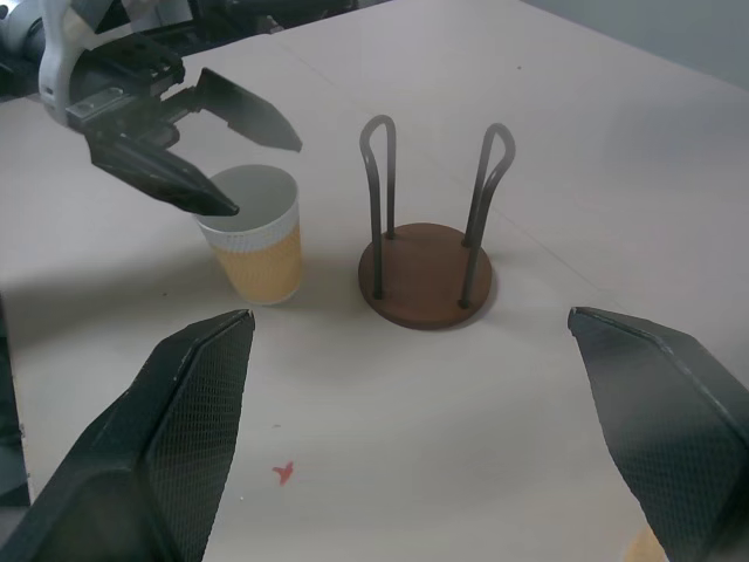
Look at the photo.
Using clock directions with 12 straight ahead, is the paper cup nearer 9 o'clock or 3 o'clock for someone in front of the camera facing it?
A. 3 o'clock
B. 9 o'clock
A
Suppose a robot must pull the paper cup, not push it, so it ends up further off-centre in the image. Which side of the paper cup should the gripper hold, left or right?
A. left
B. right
A
